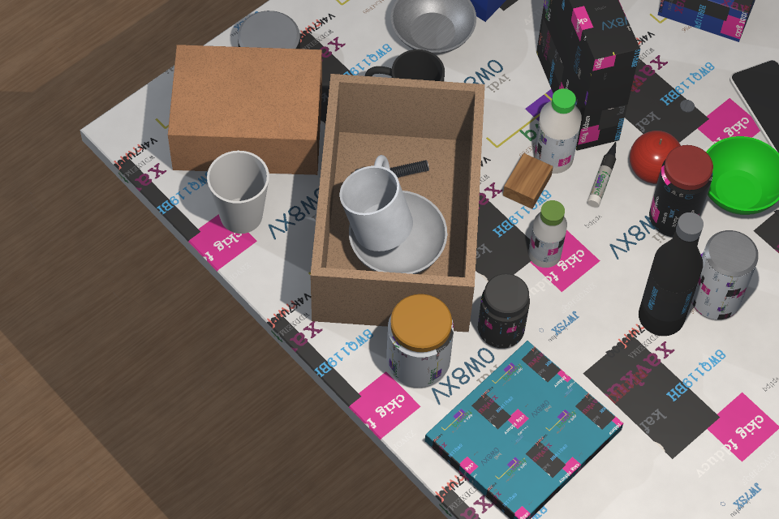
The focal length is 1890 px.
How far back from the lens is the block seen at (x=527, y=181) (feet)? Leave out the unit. 8.2
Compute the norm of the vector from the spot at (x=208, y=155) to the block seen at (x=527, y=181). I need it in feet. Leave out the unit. 1.4
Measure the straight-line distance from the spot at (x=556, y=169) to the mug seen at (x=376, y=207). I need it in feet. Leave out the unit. 0.8
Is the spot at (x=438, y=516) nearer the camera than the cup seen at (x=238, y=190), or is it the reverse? cup seen at (x=238, y=190)
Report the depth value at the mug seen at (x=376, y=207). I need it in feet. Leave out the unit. 8.0
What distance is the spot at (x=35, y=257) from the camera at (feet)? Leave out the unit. 11.2
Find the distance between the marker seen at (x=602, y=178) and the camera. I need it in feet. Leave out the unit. 8.2
